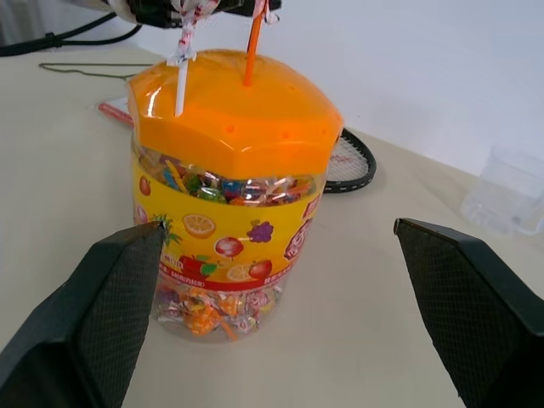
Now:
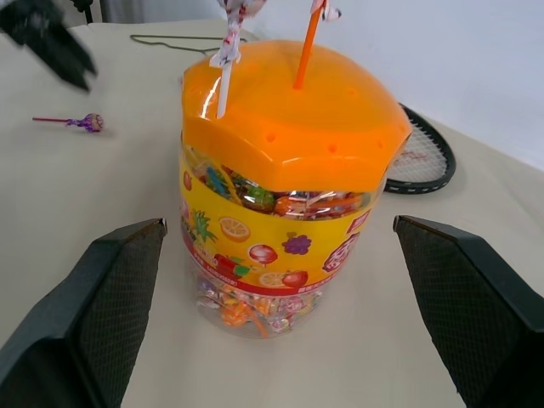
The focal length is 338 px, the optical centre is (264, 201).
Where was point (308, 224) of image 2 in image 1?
[270, 210]
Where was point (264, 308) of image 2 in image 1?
[232, 307]
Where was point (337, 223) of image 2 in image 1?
[294, 207]
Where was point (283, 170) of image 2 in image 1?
[245, 157]
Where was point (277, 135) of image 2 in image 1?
[236, 126]
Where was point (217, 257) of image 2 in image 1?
[182, 259]
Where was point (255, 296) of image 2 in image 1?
[222, 295]
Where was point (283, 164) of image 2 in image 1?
[244, 151]
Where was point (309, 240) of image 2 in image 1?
[272, 227]
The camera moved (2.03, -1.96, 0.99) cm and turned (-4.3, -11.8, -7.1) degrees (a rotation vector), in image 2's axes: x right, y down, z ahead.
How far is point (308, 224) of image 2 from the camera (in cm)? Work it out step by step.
In image 1: (270, 210)
Lens distortion: small
Without the rotation = (270, 210) rotated by (4.3, 11.8, 7.1) degrees = (341, 190)
Shift in y = 190 - 224 = -34 px
Pixels from centre = 190 - 201 = -11 px
Depth = (focal length × move down - pixels from centre × move ahead) / shift = (338 × (-1.96) - (-11) × 0.99) / (-34) = (-662.48 - (-10.89)) / (-34) = -651.59 / (-34) = 19.2 cm
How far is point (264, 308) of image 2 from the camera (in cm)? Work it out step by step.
In image 1: (232, 307)
Lens distortion: small
Without the rotation = (232, 307) rotated by (4.3, 11.8, 7.1) degrees = (291, 279)
Shift in y = 279 - 308 = -29 px
Pixels from centre = 279 - 201 = 78 px
Depth = (focal length × move down - pixels from centre × move ahead) / shift = (338 × (-1.96) - 78 × 0.99) / (-29) = (-662.48 - 77.22) / (-29) = -739.7 / (-29) = 25.5 cm
